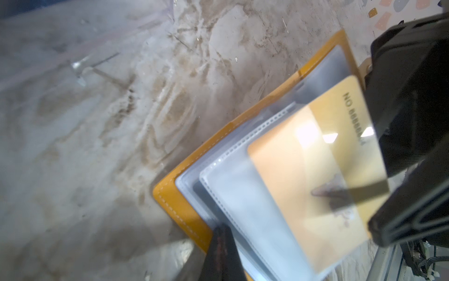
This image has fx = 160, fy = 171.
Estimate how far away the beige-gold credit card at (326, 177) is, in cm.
7.4
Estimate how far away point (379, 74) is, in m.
0.082
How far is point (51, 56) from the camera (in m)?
0.073
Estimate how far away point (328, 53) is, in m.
0.085
